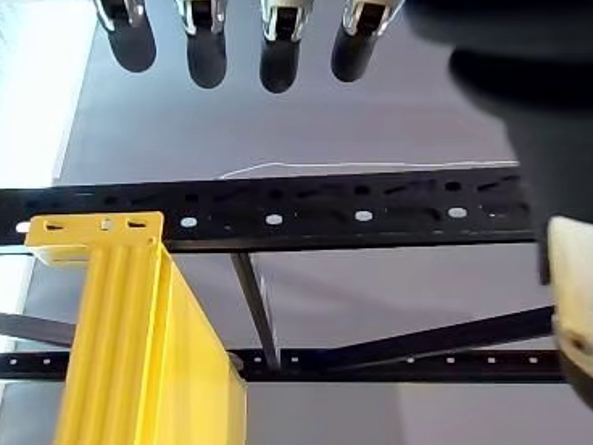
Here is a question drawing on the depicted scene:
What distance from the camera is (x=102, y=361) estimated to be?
0.290m

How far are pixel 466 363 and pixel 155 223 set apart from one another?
0.575 m

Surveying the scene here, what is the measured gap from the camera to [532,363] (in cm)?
77.1

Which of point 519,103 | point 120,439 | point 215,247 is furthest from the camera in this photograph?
point 215,247

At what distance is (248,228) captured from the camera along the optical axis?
1.201 feet

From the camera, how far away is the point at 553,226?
91 mm

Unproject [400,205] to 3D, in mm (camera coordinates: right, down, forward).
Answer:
(76, -12, 391)

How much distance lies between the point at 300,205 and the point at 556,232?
29.6cm

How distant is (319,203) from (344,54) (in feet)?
0.604

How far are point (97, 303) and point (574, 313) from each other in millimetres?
276

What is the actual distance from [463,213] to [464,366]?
0.446 meters

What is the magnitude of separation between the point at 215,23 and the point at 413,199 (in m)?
0.258

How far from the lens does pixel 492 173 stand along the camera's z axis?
412 mm

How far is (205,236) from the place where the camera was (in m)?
0.358

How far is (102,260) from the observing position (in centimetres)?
33.0

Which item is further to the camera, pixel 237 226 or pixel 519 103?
pixel 237 226

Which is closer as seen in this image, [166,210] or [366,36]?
[366,36]

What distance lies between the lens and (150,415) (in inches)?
11.36

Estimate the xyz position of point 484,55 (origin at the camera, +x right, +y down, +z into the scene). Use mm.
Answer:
(24, -22, 71)

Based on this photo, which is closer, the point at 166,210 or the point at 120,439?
the point at 120,439

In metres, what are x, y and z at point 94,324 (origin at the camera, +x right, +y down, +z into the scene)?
(-0.128, 0.065, 0.305)

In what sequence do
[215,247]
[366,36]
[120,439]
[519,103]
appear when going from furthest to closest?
[215,247] > [120,439] > [366,36] > [519,103]

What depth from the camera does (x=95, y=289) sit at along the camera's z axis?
0.319m
